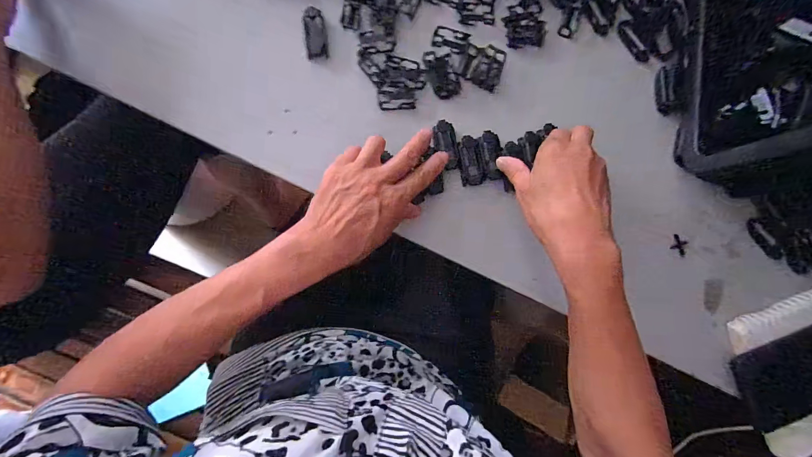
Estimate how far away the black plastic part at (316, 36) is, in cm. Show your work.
Edges: (311, 6), (319, 59)
True size ~ 5.6 cm
Apparent size = sqrt((319 - 311)**2 + (59 - 6)**2) = 54 px
Focal length ~ 350 px
Distance from the camera = focal length * true size / apparent size = 350 * 5.6 / 54 = 36.3 cm
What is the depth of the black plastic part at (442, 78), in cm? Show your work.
Edges: (430, 51), (449, 99)
True size ~ 5.3 cm
Apparent size = sqrt((449 - 430)**2 + (99 - 51)**2) = 52 px
Distance from the camera = focal length * true size / apparent size = 350 * 5.3 / 52 = 35.7 cm
